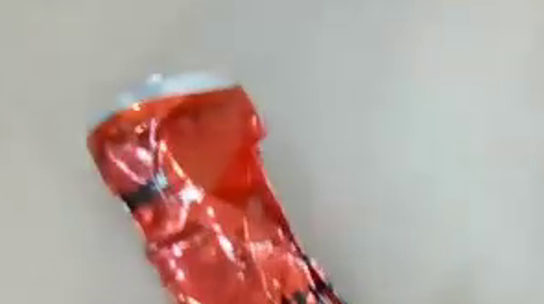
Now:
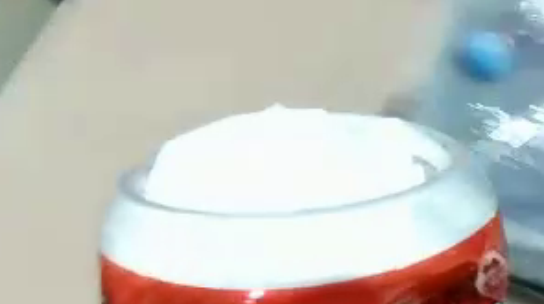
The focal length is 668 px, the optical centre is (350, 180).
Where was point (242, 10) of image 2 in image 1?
out of view
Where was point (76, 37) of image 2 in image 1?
out of view
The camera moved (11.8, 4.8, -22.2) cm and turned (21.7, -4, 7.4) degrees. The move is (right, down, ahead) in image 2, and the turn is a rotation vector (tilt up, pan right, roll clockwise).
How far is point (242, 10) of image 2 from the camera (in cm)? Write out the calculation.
Same point in image 1: out of view, so can't triangulate
Depth by eye ~ 51.7 cm
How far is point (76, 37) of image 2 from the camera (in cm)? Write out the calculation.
Same point in image 1: out of view, so can't triangulate
Depth by eye ~ 51.4 cm
